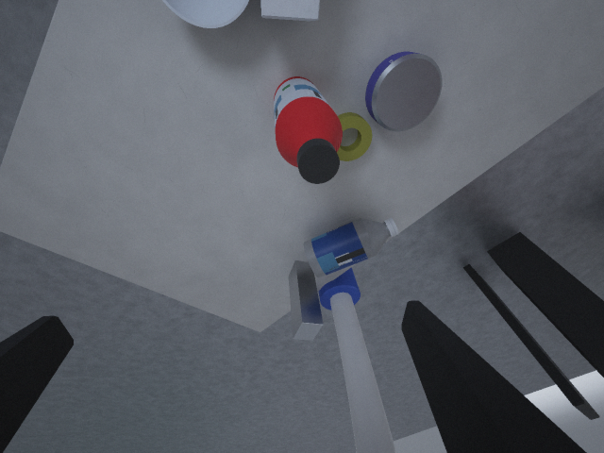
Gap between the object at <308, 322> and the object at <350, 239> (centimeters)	1.5 cm
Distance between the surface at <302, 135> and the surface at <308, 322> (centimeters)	30.1 cm
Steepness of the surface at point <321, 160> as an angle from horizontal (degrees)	0 degrees
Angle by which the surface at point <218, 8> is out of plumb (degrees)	36 degrees
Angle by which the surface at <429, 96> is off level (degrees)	0 degrees
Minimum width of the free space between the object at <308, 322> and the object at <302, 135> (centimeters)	25.4 cm
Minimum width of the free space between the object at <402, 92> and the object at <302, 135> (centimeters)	5.8 cm
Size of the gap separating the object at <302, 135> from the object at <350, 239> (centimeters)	17.2 cm
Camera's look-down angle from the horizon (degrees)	52 degrees
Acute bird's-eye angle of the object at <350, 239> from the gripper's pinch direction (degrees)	25 degrees
